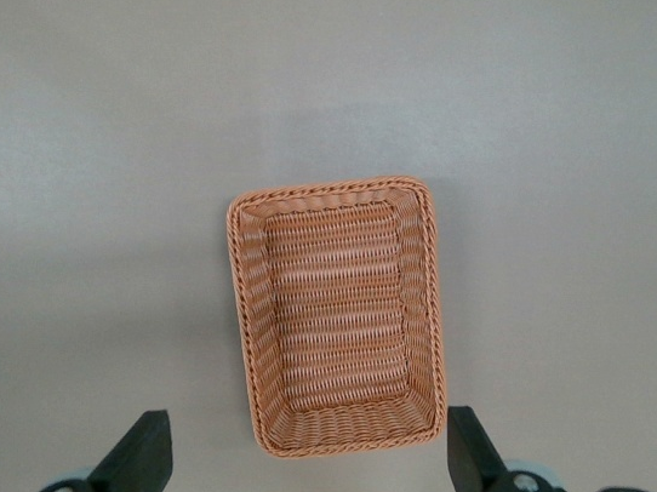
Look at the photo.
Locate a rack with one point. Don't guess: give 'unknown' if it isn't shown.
unknown
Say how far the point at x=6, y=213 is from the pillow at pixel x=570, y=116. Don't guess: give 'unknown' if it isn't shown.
unknown
basket visible? Reply YES or NO.
YES
